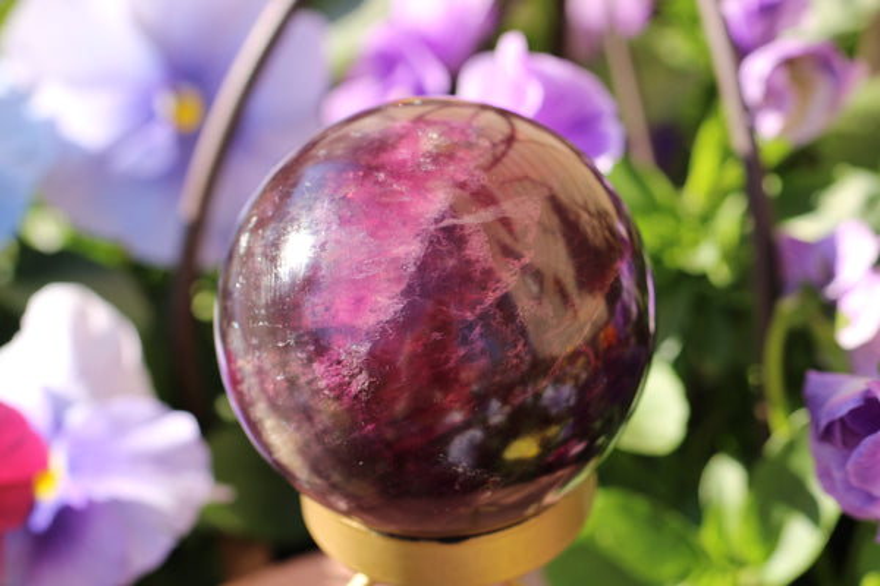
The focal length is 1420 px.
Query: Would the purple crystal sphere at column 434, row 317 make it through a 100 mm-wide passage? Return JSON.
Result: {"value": true}
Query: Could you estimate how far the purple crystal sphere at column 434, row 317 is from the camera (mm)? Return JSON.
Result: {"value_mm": 187}
